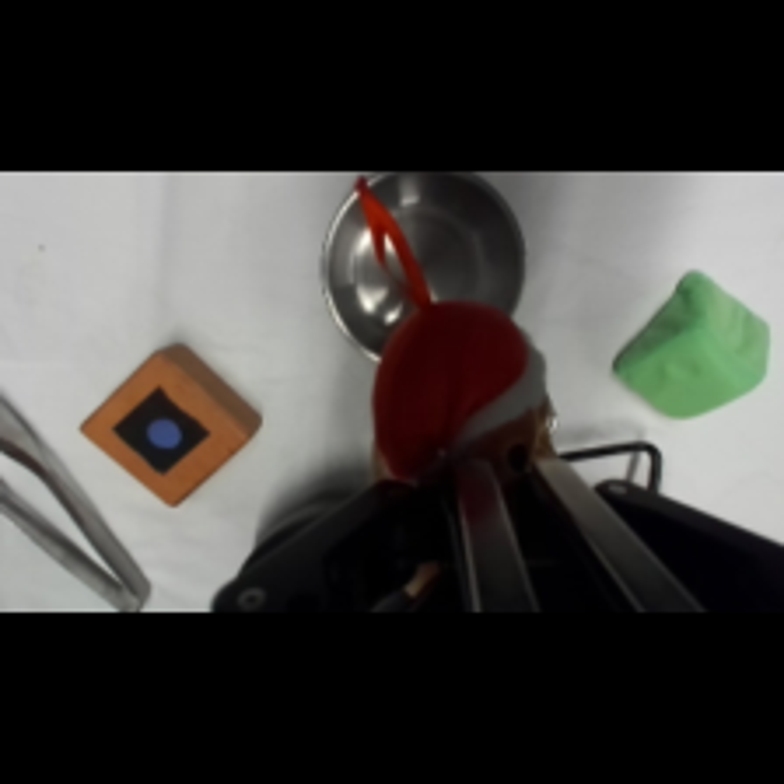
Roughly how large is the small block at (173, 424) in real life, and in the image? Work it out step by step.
Real span ≈ 9.4 cm
Edges: (126, 471), (218, 380)
Span in pixels = √((218 − 126)² + (471 − 380)²) = 129 px
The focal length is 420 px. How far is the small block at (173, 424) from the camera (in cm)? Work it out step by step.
Depth = focal length × real span / span in pixels = 420 × 9.4 / 129 = 30.6 cm
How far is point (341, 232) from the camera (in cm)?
28.0
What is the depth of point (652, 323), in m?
0.336
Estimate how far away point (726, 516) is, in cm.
39.2
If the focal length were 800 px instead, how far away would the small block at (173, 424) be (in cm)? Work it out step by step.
Depth = focal length × real span / span in pixels = 800 × 9.4 / 129 = 58.3 cm
